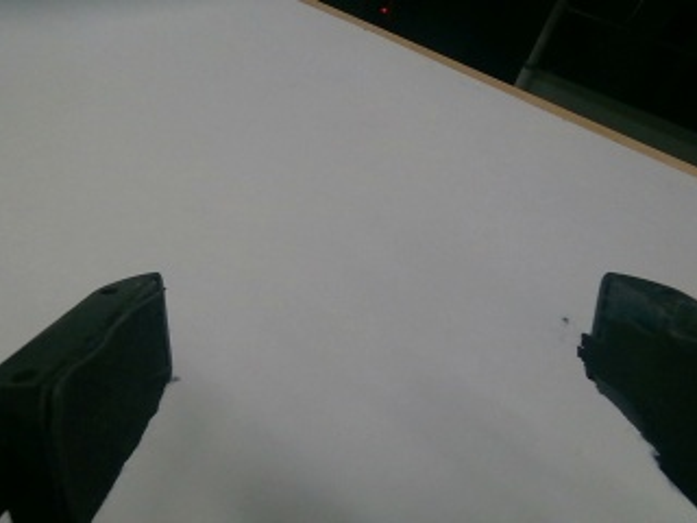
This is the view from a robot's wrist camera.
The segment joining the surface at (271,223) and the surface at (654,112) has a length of 170.3 cm.
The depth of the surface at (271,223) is 20.8 cm.
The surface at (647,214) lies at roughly 30.4 cm from the camera.
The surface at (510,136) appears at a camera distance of 34.2 cm.
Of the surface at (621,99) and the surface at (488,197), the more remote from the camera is the surface at (621,99).
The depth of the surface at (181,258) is 17.9 cm.
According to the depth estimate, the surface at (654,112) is 150.7 cm from the camera.
